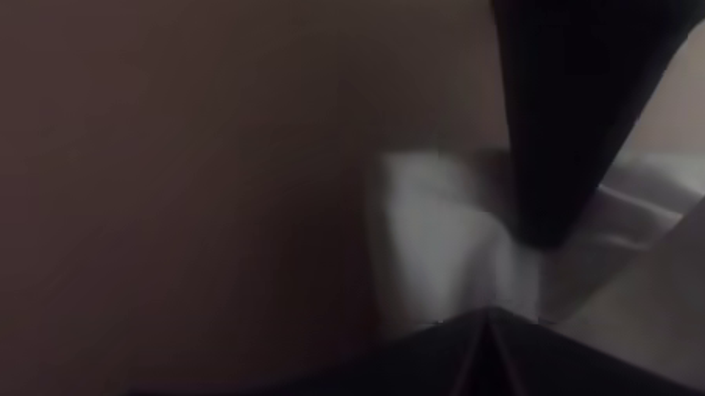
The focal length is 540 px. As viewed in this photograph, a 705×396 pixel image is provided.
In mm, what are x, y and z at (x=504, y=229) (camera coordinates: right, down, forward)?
(43, 9, 147)

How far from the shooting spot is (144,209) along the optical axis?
15.3cm

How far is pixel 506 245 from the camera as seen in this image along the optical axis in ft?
0.477

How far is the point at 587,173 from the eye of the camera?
0.438ft

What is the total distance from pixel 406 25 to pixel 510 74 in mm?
81

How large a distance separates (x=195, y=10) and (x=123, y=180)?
0.072 metres

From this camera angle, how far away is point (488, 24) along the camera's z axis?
20.9 cm

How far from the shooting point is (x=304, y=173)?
0.166 m

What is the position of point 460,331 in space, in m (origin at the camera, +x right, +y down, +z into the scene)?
(0.017, 0.021, 0.082)

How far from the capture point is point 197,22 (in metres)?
0.186

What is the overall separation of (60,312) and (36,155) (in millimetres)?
52

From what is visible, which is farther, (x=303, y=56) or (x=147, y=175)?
(x=303, y=56)

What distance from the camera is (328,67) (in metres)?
0.185

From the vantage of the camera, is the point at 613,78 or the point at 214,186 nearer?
the point at 613,78

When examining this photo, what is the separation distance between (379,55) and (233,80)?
5.4 centimetres

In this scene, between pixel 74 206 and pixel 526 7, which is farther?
pixel 74 206

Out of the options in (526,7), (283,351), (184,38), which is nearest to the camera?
(526,7)

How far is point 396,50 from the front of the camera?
19.4 centimetres

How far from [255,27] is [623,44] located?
0.420 ft

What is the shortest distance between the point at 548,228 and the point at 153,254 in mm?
111

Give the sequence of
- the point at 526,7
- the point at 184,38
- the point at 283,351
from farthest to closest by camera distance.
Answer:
the point at 184,38
the point at 283,351
the point at 526,7

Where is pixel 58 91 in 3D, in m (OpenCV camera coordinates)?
(-0.105, -0.035, 0.165)

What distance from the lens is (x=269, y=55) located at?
0.603 ft
